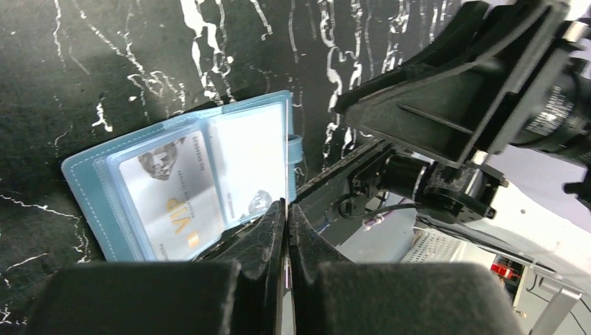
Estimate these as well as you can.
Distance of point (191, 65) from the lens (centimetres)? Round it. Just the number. 19
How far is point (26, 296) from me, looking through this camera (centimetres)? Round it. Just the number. 16
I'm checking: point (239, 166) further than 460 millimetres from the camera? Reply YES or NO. NO
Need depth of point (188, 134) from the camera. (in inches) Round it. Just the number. 7
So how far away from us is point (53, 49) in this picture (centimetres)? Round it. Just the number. 14
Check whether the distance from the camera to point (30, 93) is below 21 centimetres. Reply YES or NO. YES
